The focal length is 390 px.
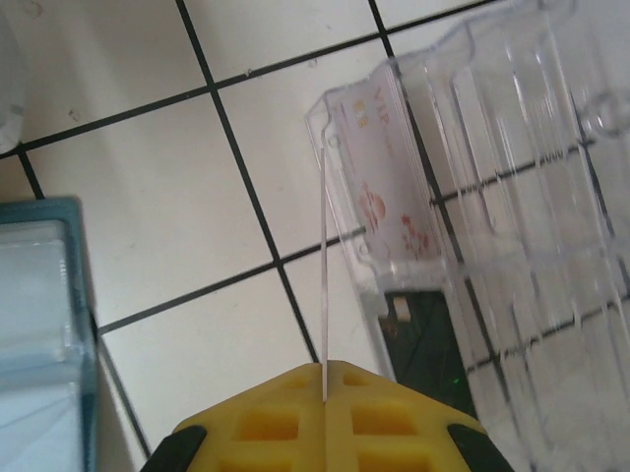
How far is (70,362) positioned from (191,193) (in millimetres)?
105

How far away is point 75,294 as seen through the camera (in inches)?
7.68

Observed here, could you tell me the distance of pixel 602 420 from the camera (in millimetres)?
243

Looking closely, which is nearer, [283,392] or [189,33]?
[283,392]

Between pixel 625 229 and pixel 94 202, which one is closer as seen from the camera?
pixel 94 202

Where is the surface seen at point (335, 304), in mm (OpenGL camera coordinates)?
(11, -36, -216)

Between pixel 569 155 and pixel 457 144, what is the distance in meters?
0.074

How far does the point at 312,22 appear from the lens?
0.212m

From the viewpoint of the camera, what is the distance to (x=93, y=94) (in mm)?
197

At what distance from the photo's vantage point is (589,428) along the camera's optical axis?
0.241 metres

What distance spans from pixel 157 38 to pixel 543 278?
257 millimetres

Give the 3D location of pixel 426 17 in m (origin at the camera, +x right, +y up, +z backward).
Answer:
(0.064, 0.128, -0.221)

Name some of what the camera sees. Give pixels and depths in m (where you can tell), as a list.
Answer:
- thin credit card (322, 275): 0.215 m
- clear tray (512, 197)

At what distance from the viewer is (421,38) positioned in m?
0.221

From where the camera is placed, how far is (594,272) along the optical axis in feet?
0.783

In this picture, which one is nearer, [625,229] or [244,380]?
[244,380]

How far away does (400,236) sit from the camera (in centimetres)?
18.8

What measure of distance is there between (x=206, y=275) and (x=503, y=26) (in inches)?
8.81
